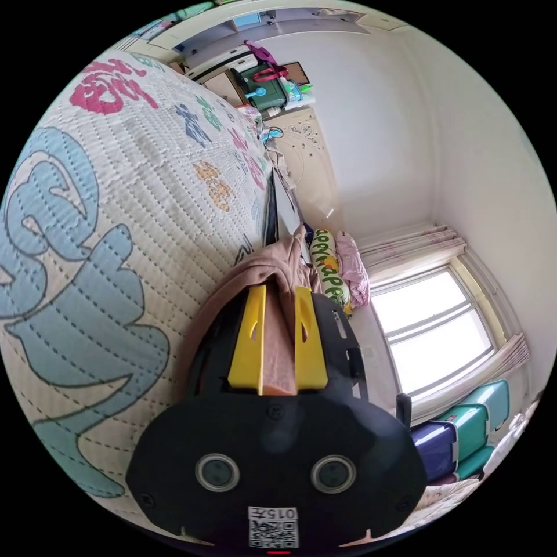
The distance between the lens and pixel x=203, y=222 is 6.5in.
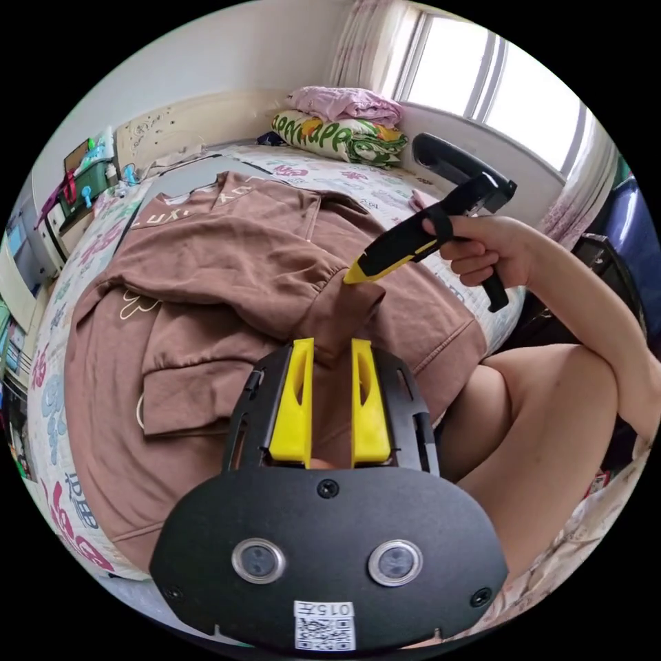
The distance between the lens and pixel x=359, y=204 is 17.7in.
